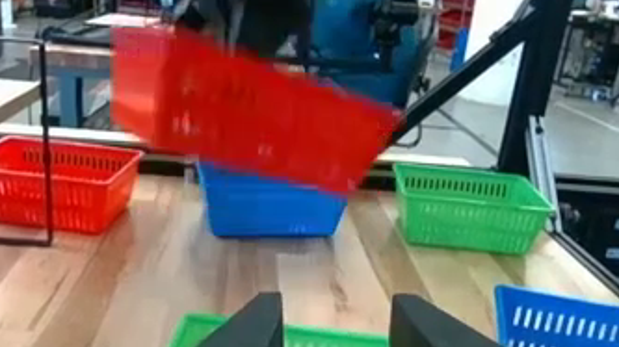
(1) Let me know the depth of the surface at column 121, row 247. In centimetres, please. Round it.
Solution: 55 centimeters.
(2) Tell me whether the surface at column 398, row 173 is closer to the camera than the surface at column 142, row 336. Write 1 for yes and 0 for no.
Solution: 0
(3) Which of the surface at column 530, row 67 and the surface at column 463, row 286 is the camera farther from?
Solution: The surface at column 530, row 67.
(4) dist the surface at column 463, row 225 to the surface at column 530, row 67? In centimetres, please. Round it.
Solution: 24 centimeters.
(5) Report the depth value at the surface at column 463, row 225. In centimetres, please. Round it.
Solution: 62 centimeters.
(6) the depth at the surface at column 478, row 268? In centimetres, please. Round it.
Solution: 59 centimeters.
